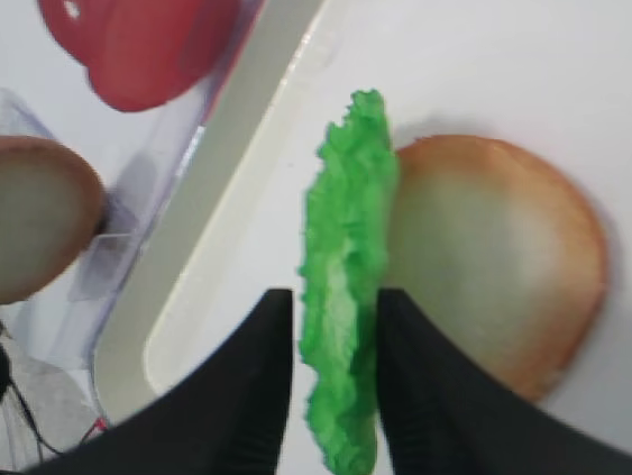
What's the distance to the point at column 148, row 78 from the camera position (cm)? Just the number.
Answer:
22.5
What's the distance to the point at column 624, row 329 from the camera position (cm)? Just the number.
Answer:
17.0
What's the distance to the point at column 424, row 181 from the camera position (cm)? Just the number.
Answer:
18.9
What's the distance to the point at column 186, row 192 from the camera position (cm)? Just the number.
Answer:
25.4
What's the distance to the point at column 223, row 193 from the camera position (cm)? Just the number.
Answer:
26.3
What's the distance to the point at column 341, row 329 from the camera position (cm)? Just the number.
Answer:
12.1
